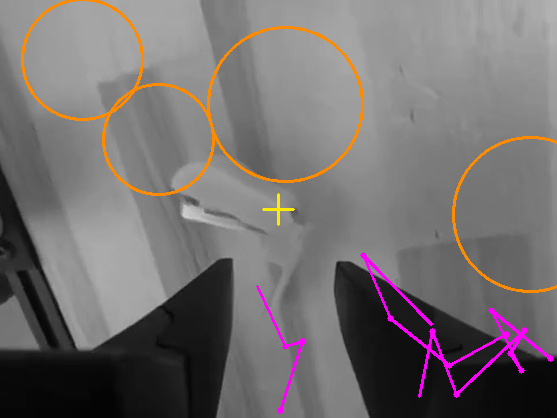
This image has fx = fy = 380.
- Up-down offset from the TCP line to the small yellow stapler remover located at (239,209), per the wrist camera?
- up by 1.6 cm
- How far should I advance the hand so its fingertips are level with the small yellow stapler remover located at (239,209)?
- 1.1 cm
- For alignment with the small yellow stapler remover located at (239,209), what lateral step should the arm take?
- left by 1.4 cm
